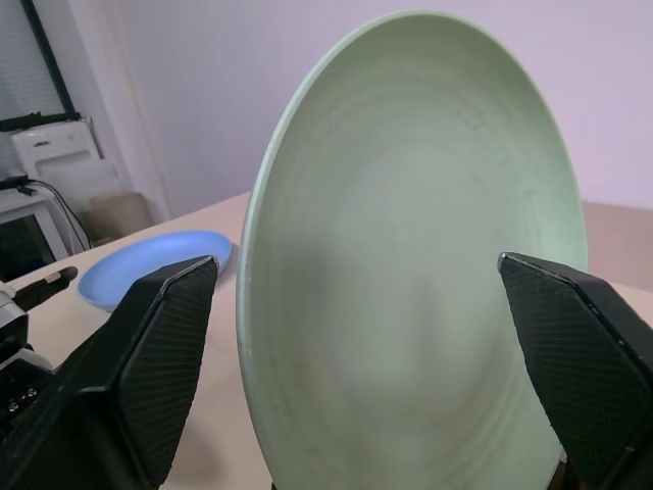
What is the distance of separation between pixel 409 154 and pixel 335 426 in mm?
100

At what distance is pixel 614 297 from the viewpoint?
7.2 centimetres

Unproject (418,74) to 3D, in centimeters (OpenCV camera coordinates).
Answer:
(3.5, -6.2, 14.5)

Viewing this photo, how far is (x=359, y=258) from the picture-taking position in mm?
137

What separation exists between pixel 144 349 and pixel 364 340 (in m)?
0.087

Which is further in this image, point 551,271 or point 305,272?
point 305,272

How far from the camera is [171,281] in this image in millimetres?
76

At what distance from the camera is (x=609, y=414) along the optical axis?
64 mm

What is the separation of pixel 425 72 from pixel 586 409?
0.395 feet

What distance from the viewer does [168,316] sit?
71mm

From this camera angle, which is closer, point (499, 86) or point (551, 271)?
point (551, 271)

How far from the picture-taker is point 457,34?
0.142m

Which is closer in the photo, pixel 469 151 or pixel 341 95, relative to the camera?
pixel 341 95

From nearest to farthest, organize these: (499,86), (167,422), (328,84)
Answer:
(167,422), (328,84), (499,86)

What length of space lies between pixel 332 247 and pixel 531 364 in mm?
65

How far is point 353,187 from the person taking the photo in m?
0.137

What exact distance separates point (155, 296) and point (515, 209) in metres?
0.170

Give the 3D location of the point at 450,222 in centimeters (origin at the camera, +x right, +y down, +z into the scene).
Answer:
(5.4, -0.9, 16.8)

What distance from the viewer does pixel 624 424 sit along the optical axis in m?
0.061

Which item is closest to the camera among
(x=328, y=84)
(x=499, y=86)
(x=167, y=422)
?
(x=167, y=422)

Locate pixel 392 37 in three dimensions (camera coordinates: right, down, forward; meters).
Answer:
(0.022, -0.065, 0.125)

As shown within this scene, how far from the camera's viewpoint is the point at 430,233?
0.159 m
